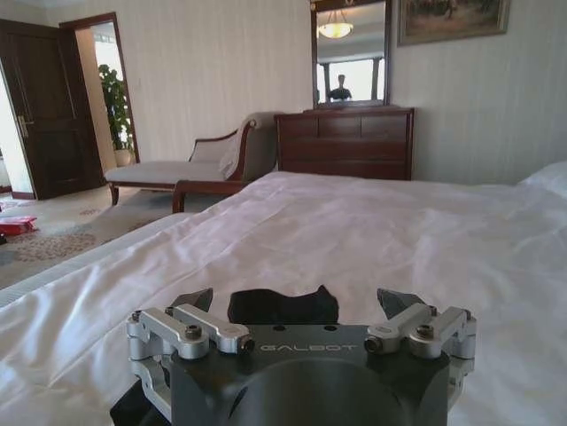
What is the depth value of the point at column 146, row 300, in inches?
approximately 21.9 inches
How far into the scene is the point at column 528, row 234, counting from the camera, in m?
approximately 0.728 meters
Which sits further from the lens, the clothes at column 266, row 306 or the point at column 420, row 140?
the point at column 420, row 140
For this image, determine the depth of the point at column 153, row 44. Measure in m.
approximately 3.828 meters
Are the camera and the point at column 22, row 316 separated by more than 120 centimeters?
no
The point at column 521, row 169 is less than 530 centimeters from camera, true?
yes
